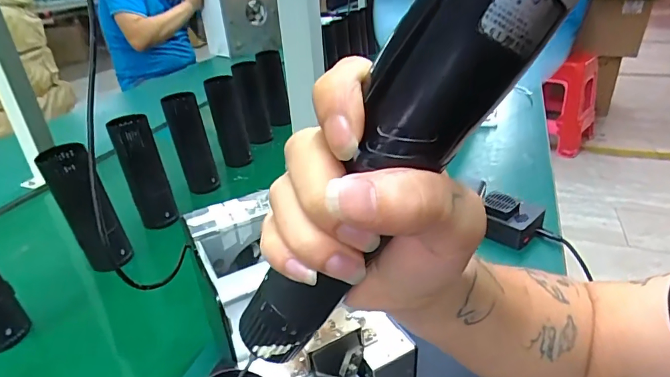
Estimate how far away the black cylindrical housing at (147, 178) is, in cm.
63.1
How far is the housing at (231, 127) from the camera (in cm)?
80.8
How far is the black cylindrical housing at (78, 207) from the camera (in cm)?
55.1
